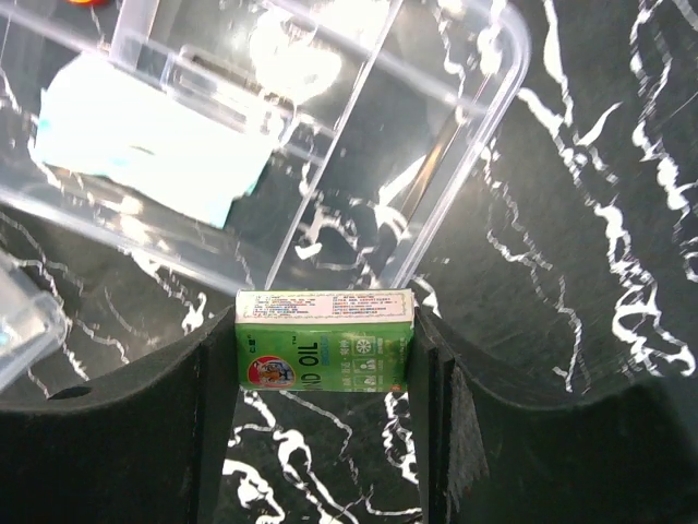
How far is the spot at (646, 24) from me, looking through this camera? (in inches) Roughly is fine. 7 inches.
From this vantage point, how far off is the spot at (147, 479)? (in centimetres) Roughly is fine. 7 centimetres.
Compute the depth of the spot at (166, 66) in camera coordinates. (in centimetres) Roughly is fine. 18 centimetres.
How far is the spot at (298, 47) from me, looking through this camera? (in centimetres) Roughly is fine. 18 centimetres.
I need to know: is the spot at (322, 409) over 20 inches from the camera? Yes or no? No.
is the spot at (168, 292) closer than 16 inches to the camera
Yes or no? Yes.
